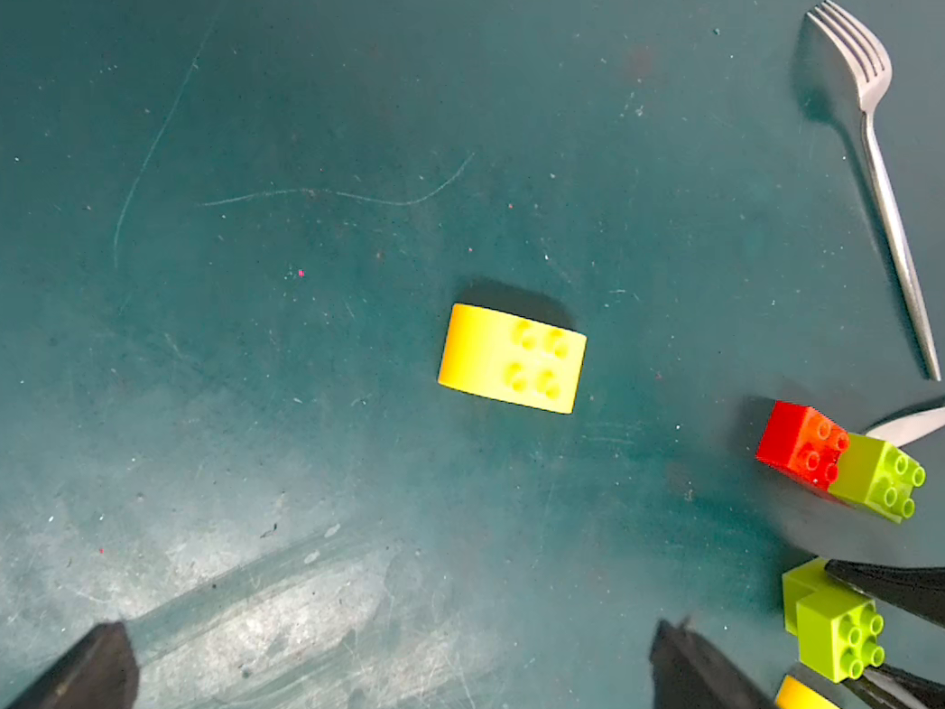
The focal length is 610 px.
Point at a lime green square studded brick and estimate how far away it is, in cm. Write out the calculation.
Location: (879, 480)
Edges: (867, 508), (893, 445)
Size in pixels = sqrt((893 - 867)**2 + (508 - 445)**2) = 68 px
Real size ~ 3.1 cm
Distance from the camera = focal length * real size / size in pixels = 610 * 3.1 / 68 = 27.8 cm
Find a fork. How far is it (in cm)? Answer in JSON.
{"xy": [861, 48], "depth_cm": 31.0}
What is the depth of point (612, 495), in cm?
28.7
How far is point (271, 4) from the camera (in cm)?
21.8
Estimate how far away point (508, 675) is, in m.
0.272
